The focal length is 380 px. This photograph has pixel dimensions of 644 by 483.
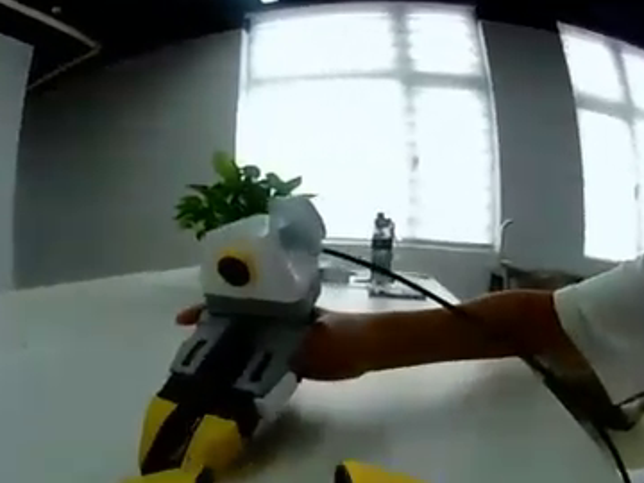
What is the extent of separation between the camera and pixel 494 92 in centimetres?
219.7

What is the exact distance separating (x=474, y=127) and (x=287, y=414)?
245.9 cm

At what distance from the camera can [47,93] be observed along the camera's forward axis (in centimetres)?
279.7

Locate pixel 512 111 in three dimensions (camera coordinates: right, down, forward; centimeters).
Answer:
(126.8, -87.4, 217.0)

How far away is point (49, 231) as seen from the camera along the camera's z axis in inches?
108.34

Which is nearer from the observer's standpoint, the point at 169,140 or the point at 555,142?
the point at 555,142

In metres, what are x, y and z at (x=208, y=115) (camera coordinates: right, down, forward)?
(-0.766, -0.910, 2.492)

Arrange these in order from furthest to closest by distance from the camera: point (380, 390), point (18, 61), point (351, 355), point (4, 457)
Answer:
point (18, 61), point (380, 390), point (351, 355), point (4, 457)

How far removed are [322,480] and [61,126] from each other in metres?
3.66

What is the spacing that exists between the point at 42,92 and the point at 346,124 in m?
3.00

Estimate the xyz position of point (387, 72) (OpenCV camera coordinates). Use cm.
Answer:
(47.6, -116.0, 239.9)

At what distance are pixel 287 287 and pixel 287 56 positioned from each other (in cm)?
266.6

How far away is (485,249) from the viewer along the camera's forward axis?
2261 mm

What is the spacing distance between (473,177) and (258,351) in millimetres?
2375

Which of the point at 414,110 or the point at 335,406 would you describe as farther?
the point at 414,110

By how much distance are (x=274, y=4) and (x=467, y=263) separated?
2227 mm

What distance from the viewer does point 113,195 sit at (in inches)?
103.11

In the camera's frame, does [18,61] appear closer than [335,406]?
No

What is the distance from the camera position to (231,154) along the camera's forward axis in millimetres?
2450

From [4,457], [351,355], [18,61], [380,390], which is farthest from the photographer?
[18,61]

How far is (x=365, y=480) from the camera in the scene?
9.1 centimetres

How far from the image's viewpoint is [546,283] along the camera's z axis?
199.7 centimetres

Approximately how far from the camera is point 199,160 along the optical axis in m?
2.50
